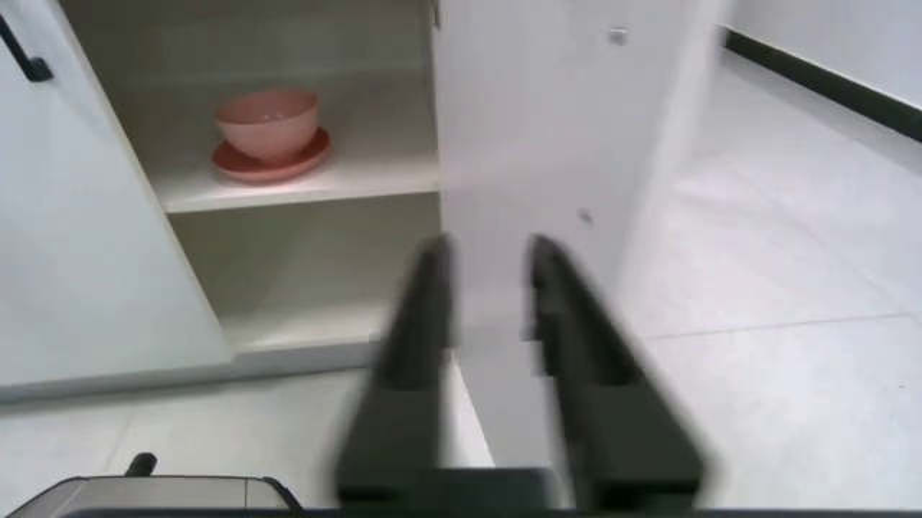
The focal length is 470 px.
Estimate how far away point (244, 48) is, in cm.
94.1
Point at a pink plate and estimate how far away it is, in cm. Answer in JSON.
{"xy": [245, 170], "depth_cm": 64.9}
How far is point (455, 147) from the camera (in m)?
0.53
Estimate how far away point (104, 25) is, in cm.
87.2
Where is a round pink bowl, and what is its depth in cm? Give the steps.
Pixel: (280, 137)
Endpoints: (219, 126), (316, 126)
Size in pixels = 316 − 219 = 97 px
Real size ≈ 12.5 cm
Distance from the camera = focal length × real size / size in pixels = 470 × 12.5 / 97 = 60.6 cm
